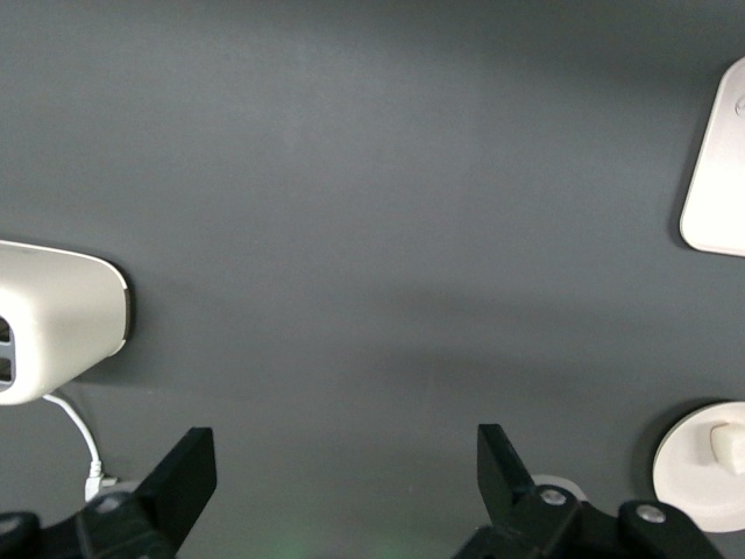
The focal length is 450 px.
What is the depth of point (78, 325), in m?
0.48
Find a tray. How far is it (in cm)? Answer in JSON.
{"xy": [717, 175], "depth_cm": 53.3}
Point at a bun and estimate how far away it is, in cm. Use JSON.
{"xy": [726, 443], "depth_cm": 60.3}
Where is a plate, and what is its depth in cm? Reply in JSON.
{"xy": [686, 467], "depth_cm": 61.9}
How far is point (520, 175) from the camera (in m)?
0.54
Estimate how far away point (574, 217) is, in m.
0.55
